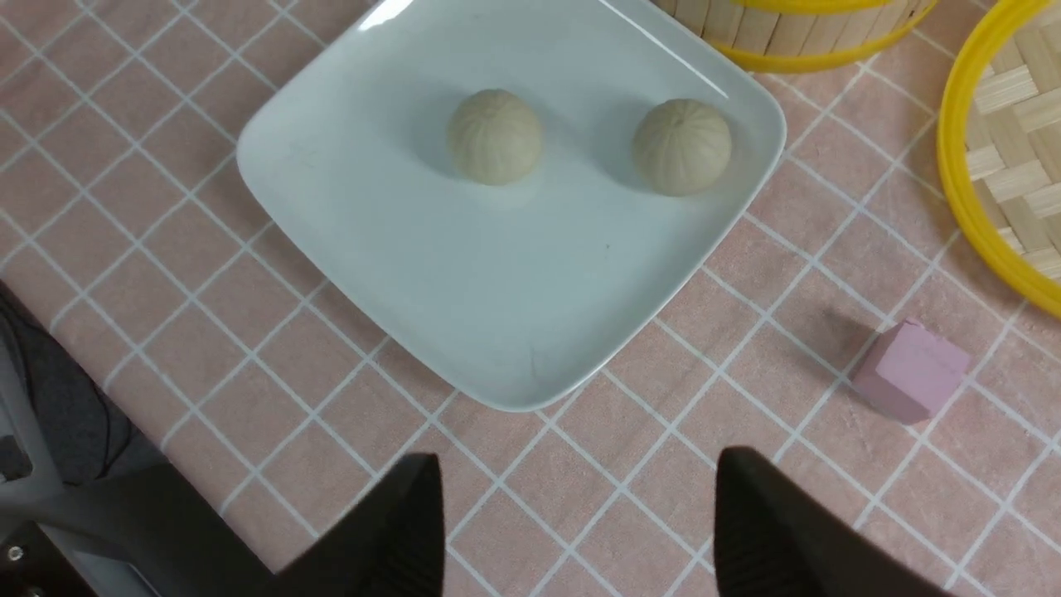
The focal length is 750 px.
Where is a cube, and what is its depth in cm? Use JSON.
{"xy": [912, 371], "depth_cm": 35.6}
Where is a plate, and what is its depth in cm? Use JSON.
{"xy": [514, 279], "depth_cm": 41.1}
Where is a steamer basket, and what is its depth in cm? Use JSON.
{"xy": [779, 36], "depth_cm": 41.4}
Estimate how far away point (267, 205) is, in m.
0.41
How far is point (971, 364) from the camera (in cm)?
38.9
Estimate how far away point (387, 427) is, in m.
0.39
